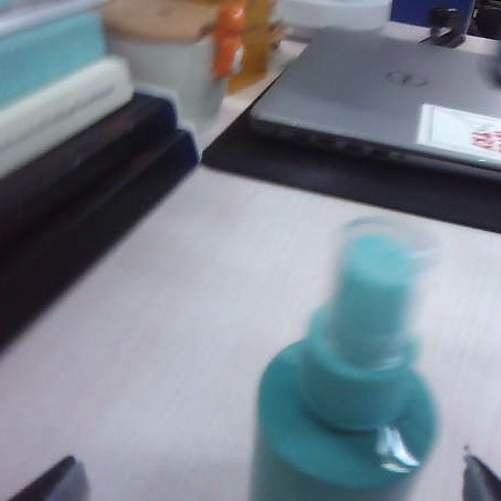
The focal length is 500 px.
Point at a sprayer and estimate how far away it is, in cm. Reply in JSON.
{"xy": [342, 446], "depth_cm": 11.4}
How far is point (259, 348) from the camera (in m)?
0.231
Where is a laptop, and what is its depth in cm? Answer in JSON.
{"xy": [398, 100], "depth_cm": 44.6}
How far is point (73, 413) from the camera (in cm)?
19.4
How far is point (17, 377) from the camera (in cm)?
20.3
